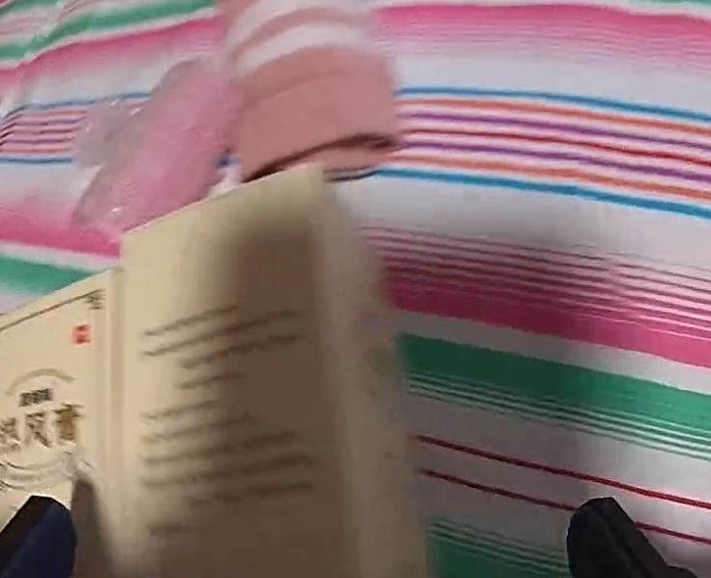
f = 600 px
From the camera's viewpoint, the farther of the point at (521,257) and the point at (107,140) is the point at (107,140).
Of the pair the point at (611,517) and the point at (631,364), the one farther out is the point at (631,364).
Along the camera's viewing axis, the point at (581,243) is 15 cm out.
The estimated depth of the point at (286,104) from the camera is 15 cm.
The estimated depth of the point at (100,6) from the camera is 27 cm.
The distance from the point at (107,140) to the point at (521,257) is 17 cm.
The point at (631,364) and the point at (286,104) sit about 11 cm from each other.
